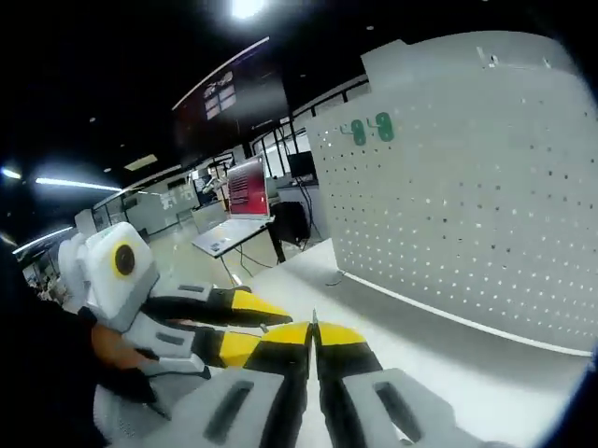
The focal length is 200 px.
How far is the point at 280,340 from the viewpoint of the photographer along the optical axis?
80 mm

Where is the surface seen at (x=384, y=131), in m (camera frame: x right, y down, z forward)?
(0.108, -0.144, 0.250)

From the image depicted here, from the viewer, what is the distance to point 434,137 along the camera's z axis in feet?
0.64

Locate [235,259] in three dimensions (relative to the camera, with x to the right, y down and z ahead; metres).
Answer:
(-1.106, 0.457, 2.760)

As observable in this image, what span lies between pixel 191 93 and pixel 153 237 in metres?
5.44

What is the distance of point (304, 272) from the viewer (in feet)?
1.79

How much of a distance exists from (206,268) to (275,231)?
7.960 feet

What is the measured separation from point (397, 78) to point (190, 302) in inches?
122.15

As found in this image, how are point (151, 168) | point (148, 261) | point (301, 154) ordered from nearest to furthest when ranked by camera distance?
point (148, 261) < point (301, 154) < point (151, 168)

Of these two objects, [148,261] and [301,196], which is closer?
[148,261]

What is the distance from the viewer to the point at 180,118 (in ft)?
2.18

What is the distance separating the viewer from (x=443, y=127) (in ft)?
0.58

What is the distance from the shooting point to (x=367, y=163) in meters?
0.30

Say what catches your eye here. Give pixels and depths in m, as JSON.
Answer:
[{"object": "pegboard", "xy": [467, 187], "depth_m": 0.183}]

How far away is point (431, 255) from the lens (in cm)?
26.5

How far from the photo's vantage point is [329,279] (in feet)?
1.58

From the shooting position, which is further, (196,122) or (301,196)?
(301,196)

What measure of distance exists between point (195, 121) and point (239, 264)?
2215 mm
